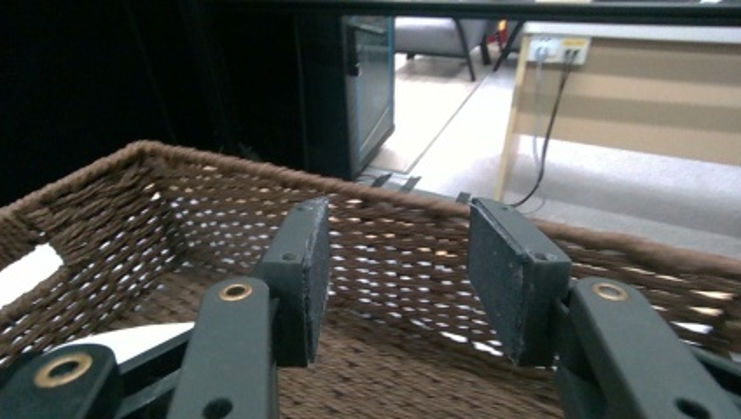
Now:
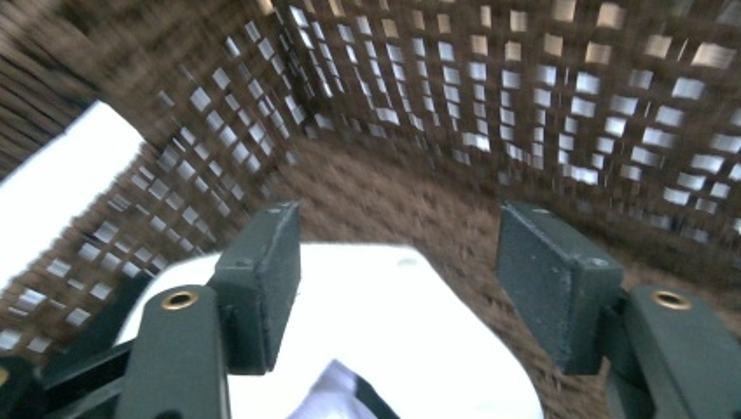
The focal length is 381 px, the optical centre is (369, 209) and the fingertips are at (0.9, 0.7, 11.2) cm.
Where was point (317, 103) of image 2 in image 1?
[181, 251]
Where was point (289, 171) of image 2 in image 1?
[155, 293]
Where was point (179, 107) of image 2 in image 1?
[91, 250]
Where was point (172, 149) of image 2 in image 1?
[81, 274]
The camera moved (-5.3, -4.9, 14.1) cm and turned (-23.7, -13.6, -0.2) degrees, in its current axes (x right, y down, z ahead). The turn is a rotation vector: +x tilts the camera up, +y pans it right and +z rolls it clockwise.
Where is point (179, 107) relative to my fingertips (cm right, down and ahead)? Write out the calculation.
In image 1: (91, 250)
Lens distortion: small, but there's too little parallax to triangulate reliably
Depth: about 14.7 cm
Right of the camera = (x - centre x) * depth / focal length = (179 - 369) * 14.7 / 381 = -7.3 cm
Down from the camera = (y - centre y) * depth / focal length = (107 - 209) * 14.7 / 381 = -3.9 cm
Offset = (right, down, depth) - fingertips = (-7.3, -3.9, 14.7) - (0.9, 0.7, 11.2) = (-8.2, -4.6, 3.5) cm
Would closing now pinch that exact spot? no
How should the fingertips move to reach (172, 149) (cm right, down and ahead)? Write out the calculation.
In image 1: (81, 274)
Lens distortion: small
Without the rotation = (81, 274) rotated by (23.7, 13.6, 0.2) degrees = (201, 114)
Disparity in y = 114 - 149 = -35 px
Pixels from centre = 114 - 209 = -95 px
Depth = (focal length * move down - pixels from centre * move ahead) / disparity = (381 * (-4.9) - (-95) * 14.1) / (-35) = (-1866.9 - (-1339.5)) / (-35) = -527.4 / (-35) = 15.1 cm
Right of the camera = (x - centre x) * depth / focal length = (172 - 369) * 15.1 / 381 = -7.8 cm
Down from the camera = (y - centre y) * depth / focal length = (149 - 209) * 15.1 / 381 = -2.4 cm
Offset = (right, down, depth) - fingertips = (-7.8, -2.4, 15.1) - (0.9, 0.7, 11.2) = (-8.7, -3.1, 3.9) cm
Would closing now pinch that exact spot? no
